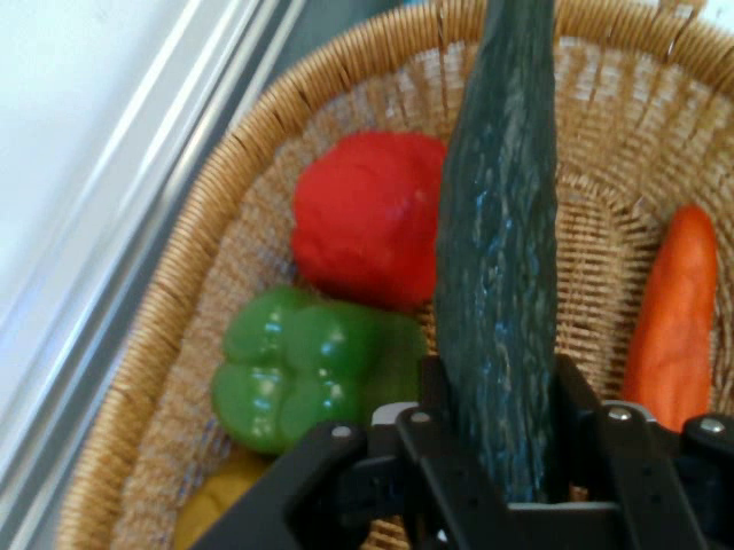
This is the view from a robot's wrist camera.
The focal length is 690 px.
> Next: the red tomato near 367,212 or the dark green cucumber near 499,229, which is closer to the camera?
The dark green cucumber.
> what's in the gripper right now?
The gripper has a long dark green cucumber between its fingers.
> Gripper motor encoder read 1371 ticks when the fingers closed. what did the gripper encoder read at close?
1371 ticks
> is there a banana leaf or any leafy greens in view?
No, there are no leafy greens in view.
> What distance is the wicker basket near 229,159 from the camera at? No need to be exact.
30 centimetres.
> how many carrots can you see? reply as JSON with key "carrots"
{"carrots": 1}
